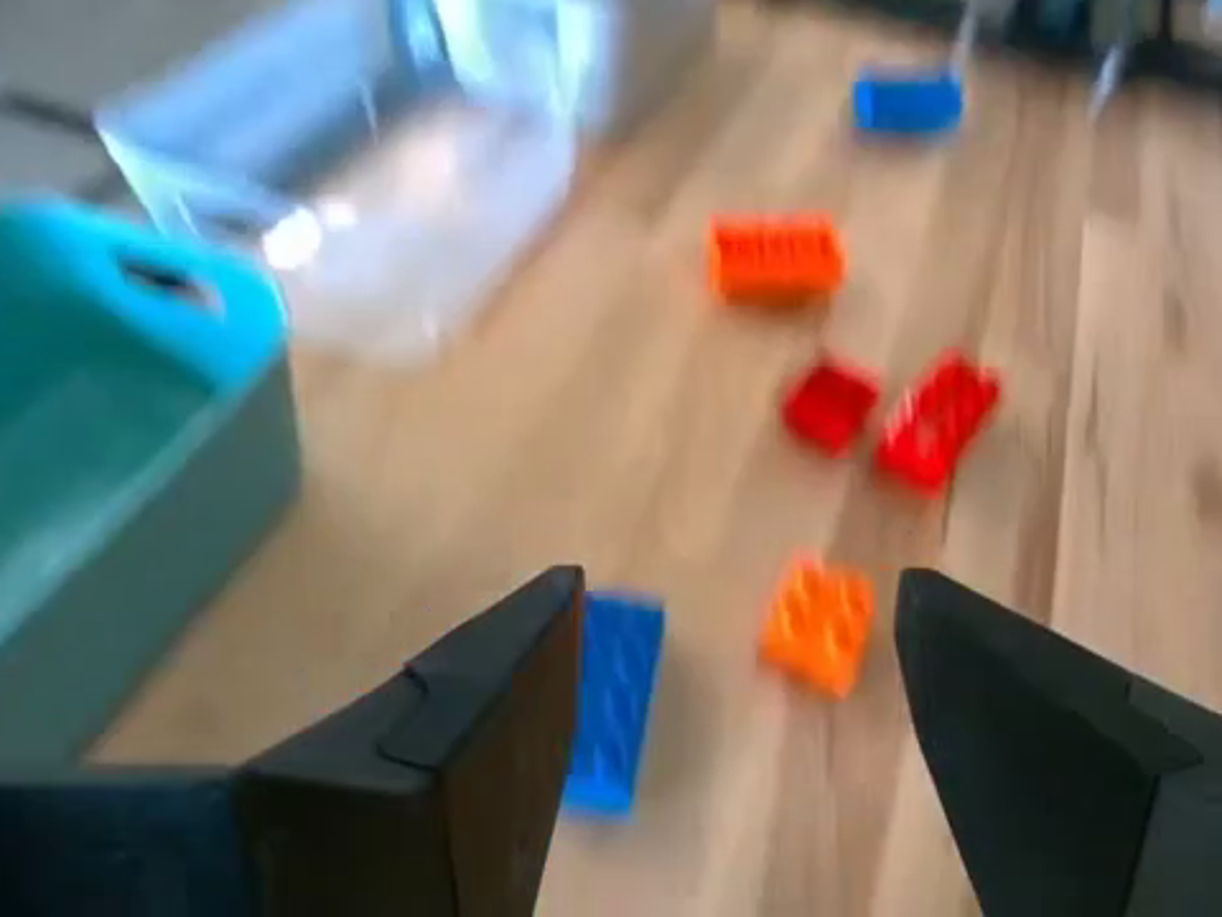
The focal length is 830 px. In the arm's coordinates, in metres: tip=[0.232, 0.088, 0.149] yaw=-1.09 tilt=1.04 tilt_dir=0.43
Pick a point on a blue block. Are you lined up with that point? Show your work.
Blue block: pixel (619, 615)
Where the gripper would land if lowered vertically: (675, 896)
Error right in the picture ≈ -0.019 m
Error up in the picture ≈ 0.080 m
Picture right, in the arm's axes = (cos(yaw), sin(yaw)) = (cos(-1.09), sin(-1.09)) = (0.462, -0.887)
Picture up, in the arm's axes = (-sin(yaw), cos(yaw)) = (0.887, 0.462)
Move = error right * picture right + error up * picture up = -0.019 * (0.462, -0.887) + 0.080 * (0.887, 0.462) = (0.062, 0.054) m
Target = tip + move = (0.232, 0.088) + (0.062, 0.054) = (0.294, 0.142) m
Length of the move = sqrt(0.062^2 + 0.054^2) = 0.082 m
Lined up (within 0.02 m)? 0.082 >= 0.02, so no
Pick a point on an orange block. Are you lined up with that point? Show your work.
Orange block: pixel (818, 625)
Where the gripper would land if lowered vertically: (675, 896)
Error right in the picture ≈ 0.047 m
Error up in the picture ≈ 0.080 m
Picture right, in the arm's axes = (cos(yaw), sin(yaw)) = (cos(-1.09), sin(-1.09)) = (0.462, -0.887)
Picture up, in the arm's axes = (-sin(yaw), cos(yaw)) = (0.887, 0.462)
Move = error right * picture right + error up * picture up = 0.047 * (0.462, -0.887) + 0.080 * (0.887, 0.462) = (0.093, -0.005) m
Target = tip + move = (0.232, 0.088) + (0.093, -0.005) = (0.325, 0.083) m
Length of the move = sqrt(0.093^2 + (-0.005)^2) = 0.093 m
Lined up (within 0.02 m)? 0.093 >= 0.02, so no
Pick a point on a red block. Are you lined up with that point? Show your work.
Red block: pixel (938, 419)
Where the gripper would land if lowered vertically: (675, 896)
Error right in the picture ≈ 0.109 m
Error up in the picture ≈ 0.178 m
Picture right, in the arm's axes = (cos(yaw), sin(yaw)) = (cos(-1.09), sin(-1.09)) = (0.462, -0.887)
Picture up, in the arm's axes = (-sin(yaw), cos(yaw)) = (0.887, 0.462)
Move = error right * picture right + error up * picture up = 0.109 * (0.462, -0.887) + 0.178 * (0.887, 0.462) = (0.208, -0.014) m
Target = tip + move = (0.232, 0.088) + (0.208, -0.014) = (0.440, 0.074) m
Length of the move = sqrt(0.208^2 + (-0.014)^2) = 0.208 m
Lined up (within 0.02 m)? 0.208 >= 0.02, so no
